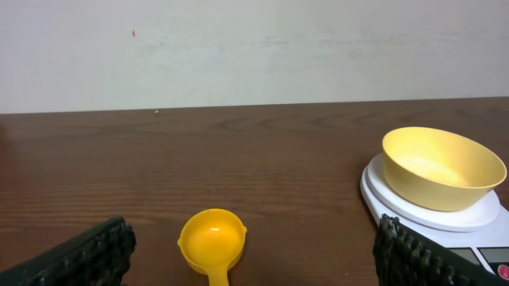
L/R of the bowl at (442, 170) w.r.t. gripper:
Right
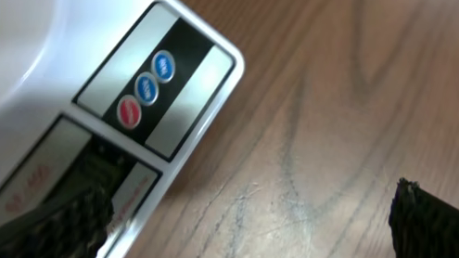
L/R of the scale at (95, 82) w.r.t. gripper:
Left
